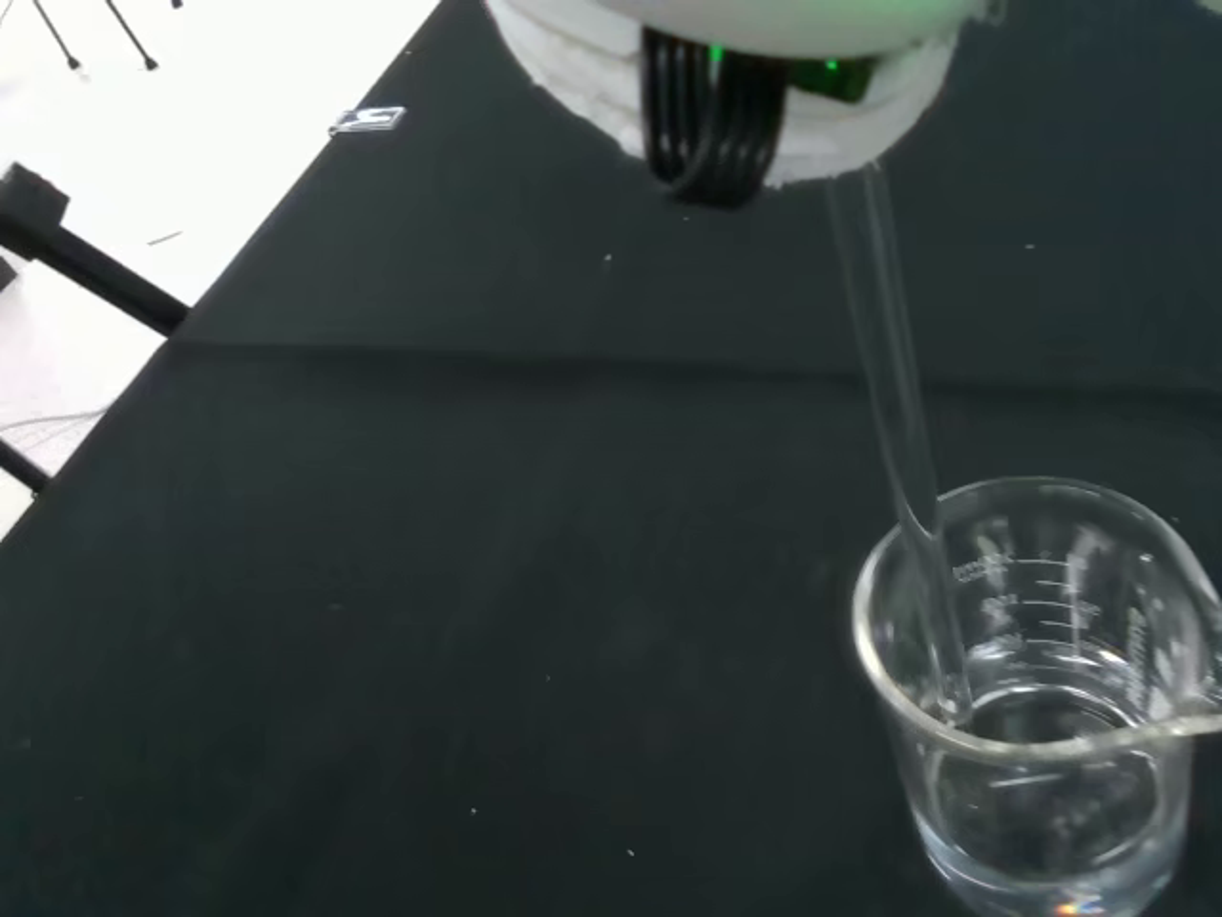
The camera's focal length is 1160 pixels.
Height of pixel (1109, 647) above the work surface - 1.8 inches.
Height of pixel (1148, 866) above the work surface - 0.9 inches.
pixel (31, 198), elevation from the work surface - 2.7 inches.
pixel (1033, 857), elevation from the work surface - 1.7 inches.
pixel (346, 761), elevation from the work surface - 0.0 inches.
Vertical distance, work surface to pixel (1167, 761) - 2.1 inches.
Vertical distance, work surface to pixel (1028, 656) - 1.6 inches.
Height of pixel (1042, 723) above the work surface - 0.7 inches.
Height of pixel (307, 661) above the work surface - 0.0 inches.
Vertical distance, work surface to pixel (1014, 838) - 2.0 inches.
